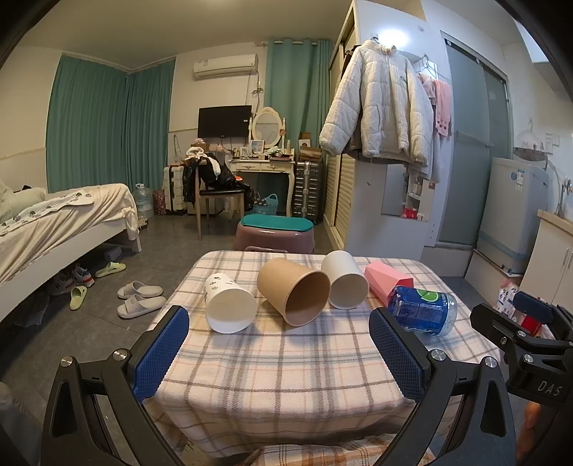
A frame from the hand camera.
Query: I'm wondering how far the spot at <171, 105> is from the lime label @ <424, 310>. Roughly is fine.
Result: 141 in
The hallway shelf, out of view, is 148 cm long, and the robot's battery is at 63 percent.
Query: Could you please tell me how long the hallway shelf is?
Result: It is 148 cm.
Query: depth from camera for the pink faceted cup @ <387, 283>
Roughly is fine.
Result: 13 in
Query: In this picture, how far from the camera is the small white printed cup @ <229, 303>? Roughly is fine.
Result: 11 in
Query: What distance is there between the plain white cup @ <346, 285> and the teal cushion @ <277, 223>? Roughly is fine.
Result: 24 in
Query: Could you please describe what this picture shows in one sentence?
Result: A black gripper reaches towards several cups and a blue can lying on a table with a plaid cloth, in a lived-in room with a bed, green curtains and a hanging puffy jacket.
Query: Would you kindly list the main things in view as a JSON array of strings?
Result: ["gripper", "cups", "blue can", "plaid tablecloth", "table", "bed", "curtains", "air conditioner", "screen", "mirror", "chair", "stool", "puffy jacket", "slippers"]
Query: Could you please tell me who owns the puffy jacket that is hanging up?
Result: Sorry, the photo can't tell.
